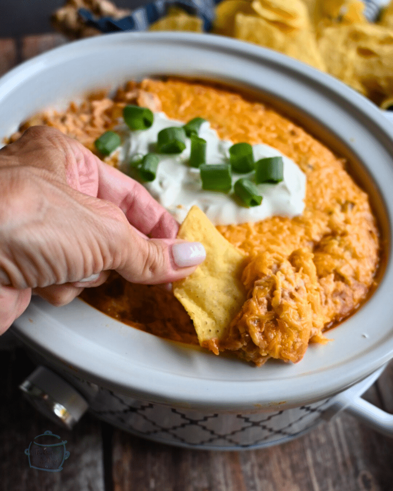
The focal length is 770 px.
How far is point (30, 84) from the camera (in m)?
0.427
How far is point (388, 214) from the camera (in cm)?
39.3
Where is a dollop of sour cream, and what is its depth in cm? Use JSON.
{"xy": [189, 183], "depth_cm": 38.9}
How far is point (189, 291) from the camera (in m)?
0.344
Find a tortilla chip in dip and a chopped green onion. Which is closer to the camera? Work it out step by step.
Tortilla chip in dip: pixel (211, 281), depth ~ 34.5 cm
Chopped green onion: pixel (242, 157), depth ~ 38.9 cm
Depths: 34.5 < 38.9
Closer: tortilla chip in dip
